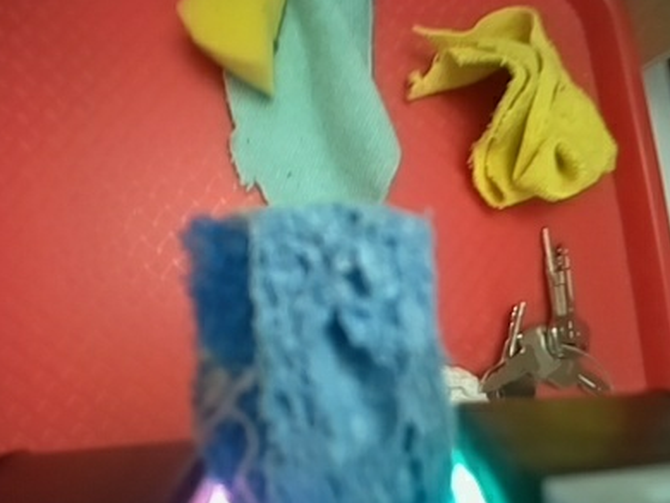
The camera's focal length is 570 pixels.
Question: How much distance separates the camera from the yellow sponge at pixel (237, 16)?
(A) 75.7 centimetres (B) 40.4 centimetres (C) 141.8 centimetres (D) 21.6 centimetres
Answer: (D) 21.6 centimetres

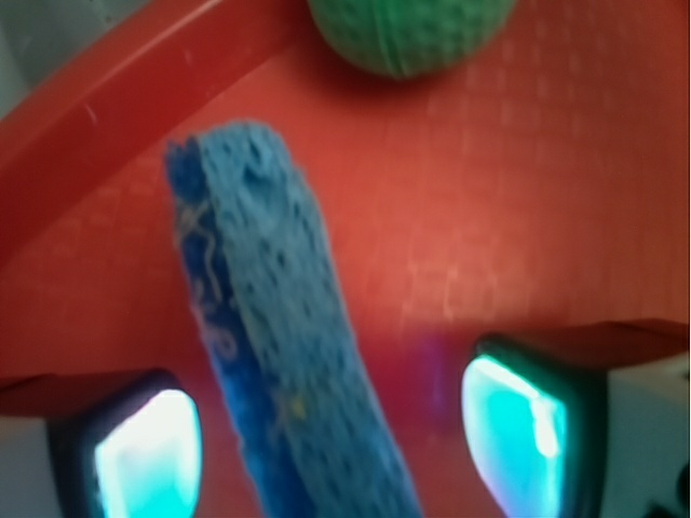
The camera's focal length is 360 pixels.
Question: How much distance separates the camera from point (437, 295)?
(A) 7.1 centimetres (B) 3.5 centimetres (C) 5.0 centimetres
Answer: (A) 7.1 centimetres

